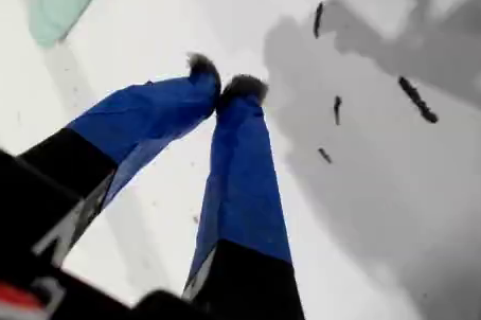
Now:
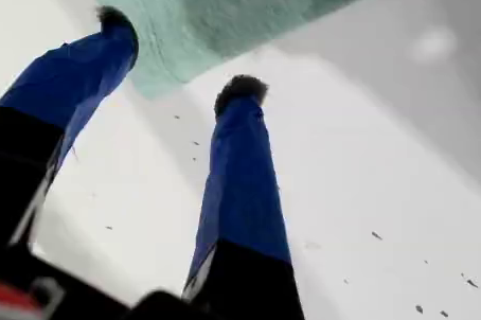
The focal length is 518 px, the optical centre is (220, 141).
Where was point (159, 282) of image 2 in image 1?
[85, 244]
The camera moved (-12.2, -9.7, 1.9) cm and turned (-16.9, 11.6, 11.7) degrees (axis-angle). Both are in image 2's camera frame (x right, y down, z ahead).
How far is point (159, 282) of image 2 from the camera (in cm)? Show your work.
Match in image 1: (85, 244)
Lens distortion: small
Corrected for the turn = (85, 244) rotated by (16.9, -11.6, -11.7) degrees = (-20, 130)
Shift in x = -20 - 159 = -179 px
Pixels from centre = -20 - 220 = -240 px
Depth = (focal length * move right - pixels from centre * move ahead) / shift = (518 * (-12.2) - (-240) * 1.9) / (-179) = (-6319.6 - (-456)) / (-179) = -5863.6 / (-179) = 32.8 cm
